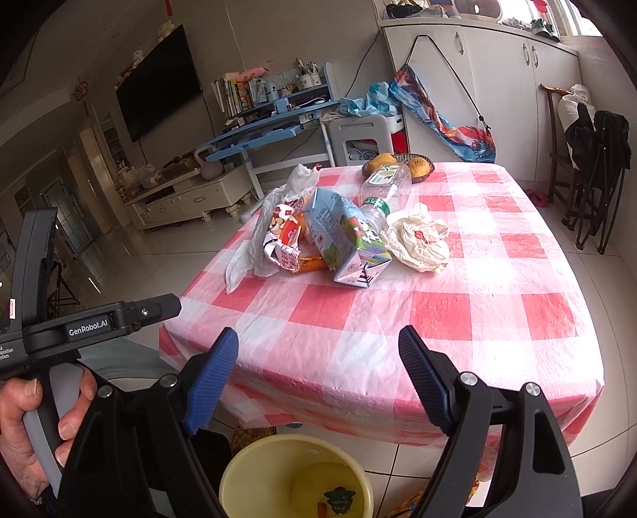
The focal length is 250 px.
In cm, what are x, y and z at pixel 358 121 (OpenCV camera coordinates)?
(20.3, -73.0, 105.8)

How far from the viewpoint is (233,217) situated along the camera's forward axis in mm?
1640

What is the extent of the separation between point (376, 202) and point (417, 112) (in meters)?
1.015

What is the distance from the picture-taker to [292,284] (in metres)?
0.273

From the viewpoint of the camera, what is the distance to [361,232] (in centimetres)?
21.4

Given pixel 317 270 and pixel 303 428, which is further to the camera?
pixel 303 428

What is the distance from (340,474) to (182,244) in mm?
1694

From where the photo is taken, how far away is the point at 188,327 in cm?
25.3

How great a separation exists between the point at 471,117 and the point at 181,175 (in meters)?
1.906

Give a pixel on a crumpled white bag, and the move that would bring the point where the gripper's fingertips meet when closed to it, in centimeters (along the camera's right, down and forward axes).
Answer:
(419, 238), offset (10.2, -6.6, 10.4)

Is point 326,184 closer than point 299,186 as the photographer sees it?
No

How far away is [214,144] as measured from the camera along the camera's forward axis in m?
1.207

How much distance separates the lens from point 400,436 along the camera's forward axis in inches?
9.31

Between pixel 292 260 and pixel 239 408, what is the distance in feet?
0.882

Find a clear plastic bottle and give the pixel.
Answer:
[384,191]

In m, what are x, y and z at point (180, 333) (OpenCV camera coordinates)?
(-0.163, 0.078, 0.251)

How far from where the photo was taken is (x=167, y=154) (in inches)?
73.07

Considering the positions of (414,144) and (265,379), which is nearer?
(265,379)

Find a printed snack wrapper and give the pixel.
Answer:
[282,235]

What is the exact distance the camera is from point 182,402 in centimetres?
6.3
